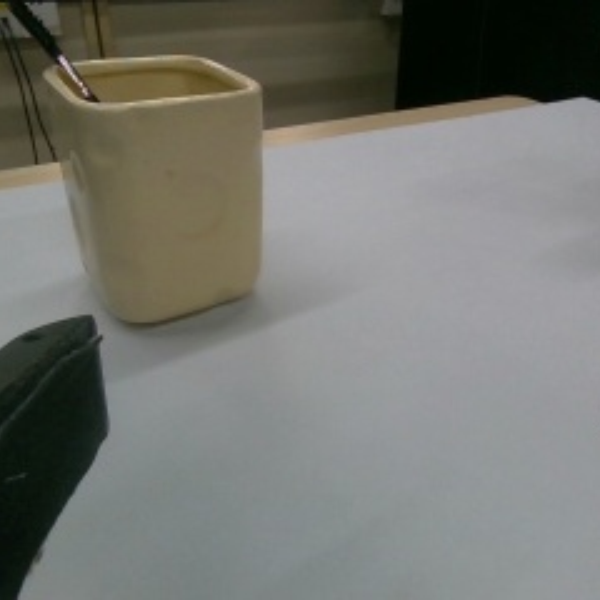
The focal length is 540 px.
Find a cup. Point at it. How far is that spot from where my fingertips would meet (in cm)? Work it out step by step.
Where the fingertips would meet: pixel (349, 335), depth ≈ 11.4 cm
Cup: pixel (161, 143), depth ≈ 21.7 cm
Forward = object depth - fingertip depth = 21.7 - 11.4 = 10.3 cm
Right of the fingertips ≈ -6.7 cm
Down from the fingertips ≈ -7.0 cm
Distance = √(forward² + right² + down²) = √(10.3² + (-6.7)² + (-7.0)²) = 14.1 cm
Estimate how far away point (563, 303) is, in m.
0.302
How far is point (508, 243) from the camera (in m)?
0.357
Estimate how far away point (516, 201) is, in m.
0.412
